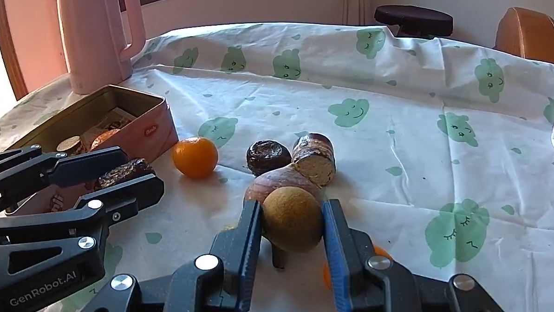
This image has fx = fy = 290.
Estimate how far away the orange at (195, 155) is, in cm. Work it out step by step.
True size ~ 3.6 cm
Opposite edges: (195, 136), (195, 178)
Size in pixels = 178 - 136 = 42 px
Distance = focal length * true size / size in pixels = 290 * 3.6 / 42 = 24.9 cm
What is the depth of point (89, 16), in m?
0.378
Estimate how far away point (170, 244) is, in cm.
17.9
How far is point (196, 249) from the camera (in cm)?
17.6
